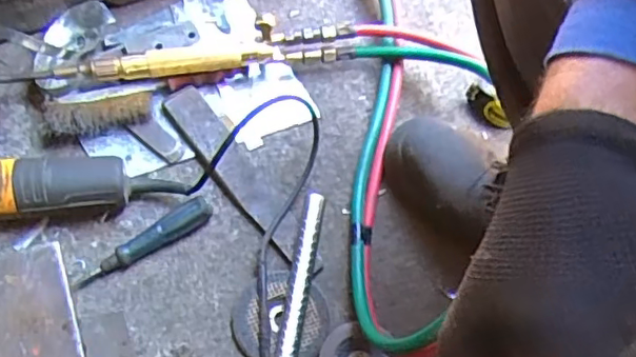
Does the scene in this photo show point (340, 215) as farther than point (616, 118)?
Yes

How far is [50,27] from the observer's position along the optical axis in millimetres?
675

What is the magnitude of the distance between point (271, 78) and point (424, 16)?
21.9 cm

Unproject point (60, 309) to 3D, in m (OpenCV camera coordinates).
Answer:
(-0.149, 0.076, 0.345)

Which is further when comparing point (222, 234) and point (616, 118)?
point (222, 234)

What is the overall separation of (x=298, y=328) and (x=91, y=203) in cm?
23.5

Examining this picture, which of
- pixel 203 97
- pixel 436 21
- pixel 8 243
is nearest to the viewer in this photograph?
pixel 8 243

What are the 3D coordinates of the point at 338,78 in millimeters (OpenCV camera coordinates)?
(24, -117, 734)

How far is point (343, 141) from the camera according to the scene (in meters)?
0.701

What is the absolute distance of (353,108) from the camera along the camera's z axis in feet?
2.361

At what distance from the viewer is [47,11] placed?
0.671 m

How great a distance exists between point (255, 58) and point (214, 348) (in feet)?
1.036

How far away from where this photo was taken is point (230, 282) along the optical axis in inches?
24.18

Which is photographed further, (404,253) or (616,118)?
(404,253)

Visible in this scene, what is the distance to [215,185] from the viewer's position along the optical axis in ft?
2.130

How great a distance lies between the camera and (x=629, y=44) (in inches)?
9.43

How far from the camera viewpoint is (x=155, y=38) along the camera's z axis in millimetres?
692

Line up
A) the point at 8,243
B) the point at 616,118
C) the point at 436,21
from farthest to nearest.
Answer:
the point at 436,21, the point at 8,243, the point at 616,118

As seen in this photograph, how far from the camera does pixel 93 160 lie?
23.59 inches

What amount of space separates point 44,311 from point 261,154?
0.360 metres

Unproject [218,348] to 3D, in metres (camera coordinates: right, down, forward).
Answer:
(-0.097, 0.166, 0.588)

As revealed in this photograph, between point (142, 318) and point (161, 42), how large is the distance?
1.010 feet

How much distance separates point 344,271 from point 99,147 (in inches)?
11.59
